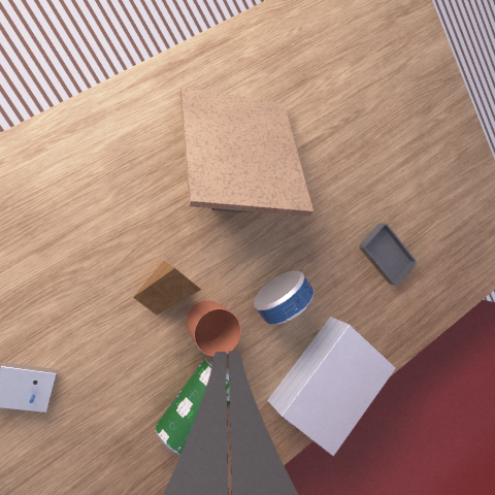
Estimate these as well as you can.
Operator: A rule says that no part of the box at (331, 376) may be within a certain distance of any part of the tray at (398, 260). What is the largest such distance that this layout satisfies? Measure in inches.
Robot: 4.4 inches
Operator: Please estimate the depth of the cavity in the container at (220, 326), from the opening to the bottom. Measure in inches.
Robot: 2.3 inches
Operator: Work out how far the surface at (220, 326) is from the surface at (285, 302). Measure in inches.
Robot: 4.5 inches
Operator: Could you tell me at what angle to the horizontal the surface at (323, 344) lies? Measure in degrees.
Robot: 90 degrees
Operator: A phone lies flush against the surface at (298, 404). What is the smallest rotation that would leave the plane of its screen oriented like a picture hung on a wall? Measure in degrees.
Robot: 89 degrees
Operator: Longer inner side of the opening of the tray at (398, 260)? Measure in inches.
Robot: 3.6 inches
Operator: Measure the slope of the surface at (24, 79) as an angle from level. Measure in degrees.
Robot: 0 degrees
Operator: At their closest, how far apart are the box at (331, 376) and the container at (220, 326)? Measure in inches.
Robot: 5.1 inches
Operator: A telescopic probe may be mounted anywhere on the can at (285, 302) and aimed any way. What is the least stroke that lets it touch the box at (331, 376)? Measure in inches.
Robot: 3.3 inches
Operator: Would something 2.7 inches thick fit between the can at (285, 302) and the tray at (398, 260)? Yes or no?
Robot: Yes
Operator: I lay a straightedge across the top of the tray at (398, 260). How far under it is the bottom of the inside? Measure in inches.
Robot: 0.5 inches
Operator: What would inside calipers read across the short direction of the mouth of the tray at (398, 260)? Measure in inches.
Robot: 2.1 inches
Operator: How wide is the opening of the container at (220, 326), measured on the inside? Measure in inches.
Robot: 2.5 inches
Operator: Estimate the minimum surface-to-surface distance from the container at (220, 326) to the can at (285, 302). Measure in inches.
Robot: 1.4 inches
